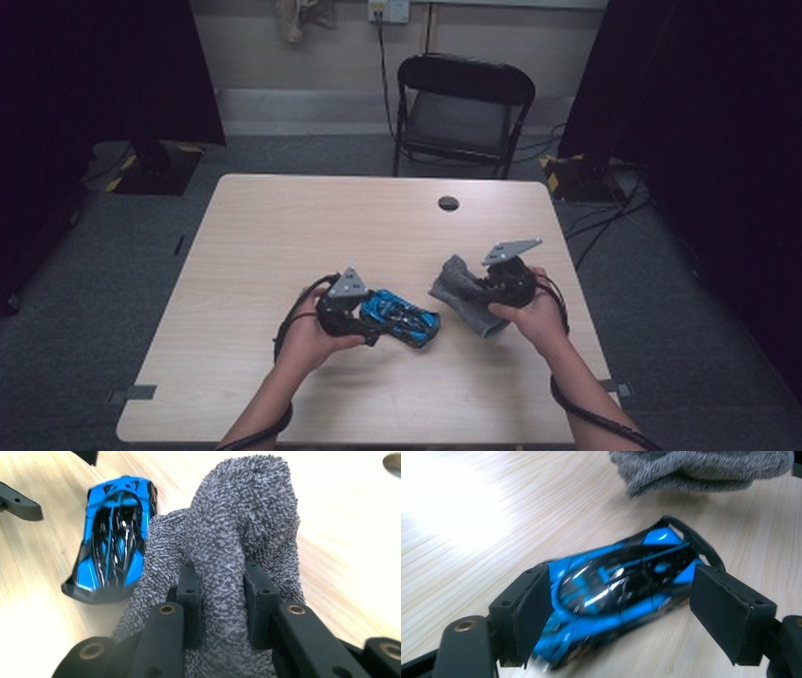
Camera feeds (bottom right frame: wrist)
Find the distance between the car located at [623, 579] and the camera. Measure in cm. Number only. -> 13.9
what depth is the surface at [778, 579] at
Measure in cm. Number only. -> 18.9
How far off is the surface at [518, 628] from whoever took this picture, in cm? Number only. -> 6.6
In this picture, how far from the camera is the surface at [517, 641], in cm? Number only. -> 6.6
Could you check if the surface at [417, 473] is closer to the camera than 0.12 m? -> No
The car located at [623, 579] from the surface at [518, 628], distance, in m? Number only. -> 0.085
